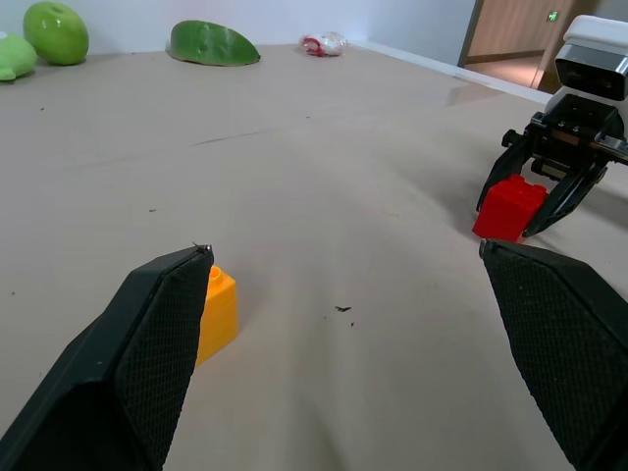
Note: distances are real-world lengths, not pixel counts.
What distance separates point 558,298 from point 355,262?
17.2 centimetres

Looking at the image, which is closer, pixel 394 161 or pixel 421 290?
pixel 421 290

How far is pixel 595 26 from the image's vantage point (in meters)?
0.231

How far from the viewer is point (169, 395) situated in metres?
0.071

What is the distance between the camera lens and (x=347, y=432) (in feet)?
0.502

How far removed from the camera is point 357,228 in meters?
0.275

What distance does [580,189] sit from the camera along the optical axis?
10.16 inches

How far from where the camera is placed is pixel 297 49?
0.807 m

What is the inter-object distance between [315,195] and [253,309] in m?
0.130

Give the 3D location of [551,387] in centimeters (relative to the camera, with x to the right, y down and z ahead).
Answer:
(4.4, 2.9, 7.3)

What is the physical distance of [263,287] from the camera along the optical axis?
0.712 feet

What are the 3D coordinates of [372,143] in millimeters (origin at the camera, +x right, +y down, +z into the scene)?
(58, -95, 409)

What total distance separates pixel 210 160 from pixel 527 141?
256 mm

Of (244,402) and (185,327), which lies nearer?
(185,327)

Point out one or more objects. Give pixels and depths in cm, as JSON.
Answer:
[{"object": "yellow cube", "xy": [215, 312], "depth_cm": 16.9}]

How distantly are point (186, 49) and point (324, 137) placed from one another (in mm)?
364

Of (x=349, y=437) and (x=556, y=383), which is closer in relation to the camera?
(x=556, y=383)

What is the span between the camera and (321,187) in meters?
0.320
